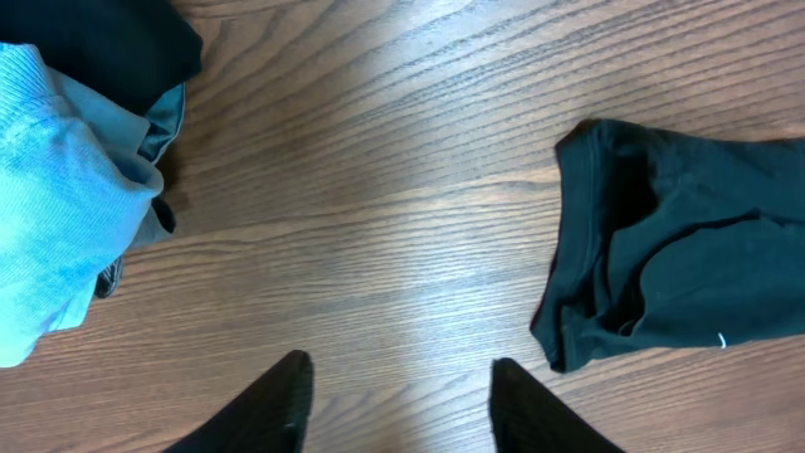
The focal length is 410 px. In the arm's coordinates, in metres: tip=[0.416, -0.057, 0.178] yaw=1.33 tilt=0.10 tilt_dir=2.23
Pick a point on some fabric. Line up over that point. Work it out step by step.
Fabric: pixel (79, 186)
Spot straight below the gripper: (385, 175)
Offset right in the picture ≈ -0.093 m
Offset up in the picture ≈ 0.033 m, after correcting for the viewing angle (in raw pixels, the point is below the landing spot)
Picture right, in the arm's axes = (cos(yaw), sin(yaw)) = (cos(1.33), sin(1.33)) = (0.238, 0.971)
Picture up, in the arm's axes = (-sin(yaw), cos(yaw)) = (-0.971, 0.238)
Move = offset right * picture right + offset up * picture up = -0.093 * (0.238, 0.971) + 0.033 * (-0.971, 0.238) = (-0.054, -0.082) m
Target = tip + move = (0.416, -0.057) + (-0.054, -0.082) = (0.362, -0.139) m
Distance to move = sqrt((-0.054)^2 + (-0.082)^2) = 0.098 m
Lined up before moving (within 0.02 m)? 0.098 >= 0.02, so no
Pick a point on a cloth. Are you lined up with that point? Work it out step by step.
Cloth: pixel (681, 257)
Spot straight below the gripper: (385, 175)
Offset right in the picture ≈ 0.206 m
Offset up in the picture ≈ -0.054 m
Picture right, in the arm's axes = (cos(yaw), sin(yaw)) = (cos(1.33), sin(1.33)) = (0.238, 0.971)
Picture up, in the arm's axes = (-sin(yaw), cos(yaw)) = (-0.971, 0.238)
Move = offset right * picture right + offset up * picture up = 0.206 * (0.238, 0.971) + (-0.054) * (-0.971, 0.238) = (0.101, 0.187) m
Target = tip + move = (0.416, -0.057) + (0.101, 0.187) = (0.517, 0.130) m
Distance to move = sqrt(0.101^2 + 0.187^2) = 0.213 m
Lined up (within 0.02 m)? 0.213 >= 0.02, so no
